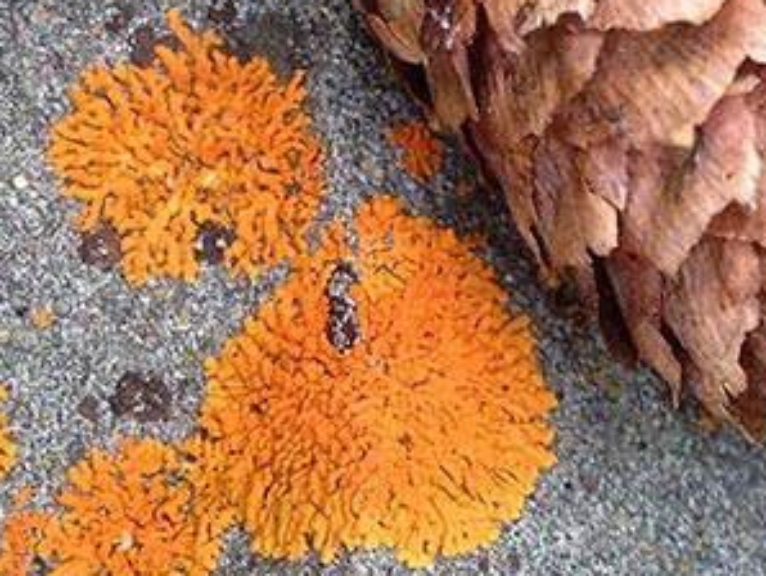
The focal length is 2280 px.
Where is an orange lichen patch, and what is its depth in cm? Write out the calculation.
Position in the image: (376, 402)
Endpoints: (227, 518), (502, 297)
Size in pixels = √((502 - 227)² + (518 - 297)²) = 353 px
True size ≈ 1.9 cm
Depth = focal length × true size / size in pixels = 2280 × 1.9 / 353 = 12.3 cm
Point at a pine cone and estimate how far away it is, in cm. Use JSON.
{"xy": [672, 57], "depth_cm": 10.7}
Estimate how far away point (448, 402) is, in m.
0.120
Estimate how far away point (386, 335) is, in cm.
12.0
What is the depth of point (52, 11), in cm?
11.9
